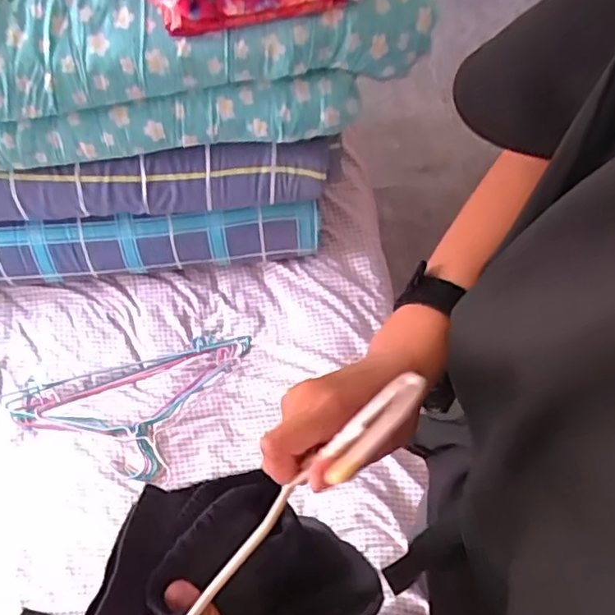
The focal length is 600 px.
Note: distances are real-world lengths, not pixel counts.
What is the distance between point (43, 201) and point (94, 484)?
0.469m

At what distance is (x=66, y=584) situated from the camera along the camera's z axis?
86.1 cm

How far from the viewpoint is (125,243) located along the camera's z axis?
1104 millimetres

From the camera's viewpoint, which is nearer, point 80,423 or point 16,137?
point 16,137

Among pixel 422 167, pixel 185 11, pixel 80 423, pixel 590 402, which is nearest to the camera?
pixel 590 402

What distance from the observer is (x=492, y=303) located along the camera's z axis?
0.303 m

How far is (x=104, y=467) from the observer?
969 millimetres

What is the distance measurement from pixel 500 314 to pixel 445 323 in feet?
0.338

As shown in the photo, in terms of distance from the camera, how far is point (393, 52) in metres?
0.937

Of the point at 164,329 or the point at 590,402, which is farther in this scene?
the point at 164,329

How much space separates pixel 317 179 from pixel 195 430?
1.497 feet

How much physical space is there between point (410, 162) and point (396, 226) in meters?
0.220

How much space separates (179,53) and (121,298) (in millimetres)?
466

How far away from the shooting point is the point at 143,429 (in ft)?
3.298

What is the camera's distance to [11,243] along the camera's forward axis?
1065 millimetres

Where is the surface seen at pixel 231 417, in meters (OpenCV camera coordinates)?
(-0.134, 0.197, 1.032)

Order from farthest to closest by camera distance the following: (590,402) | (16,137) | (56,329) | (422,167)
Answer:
(422,167)
(56,329)
(16,137)
(590,402)

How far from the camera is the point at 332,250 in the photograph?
47.36 inches

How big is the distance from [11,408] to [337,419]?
0.887 m

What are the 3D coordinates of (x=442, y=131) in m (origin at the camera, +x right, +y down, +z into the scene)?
(0.379, -0.477, 1.933)

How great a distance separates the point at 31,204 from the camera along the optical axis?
1016 mm

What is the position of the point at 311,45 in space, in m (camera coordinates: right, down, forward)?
(0.000, -0.326, 0.882)
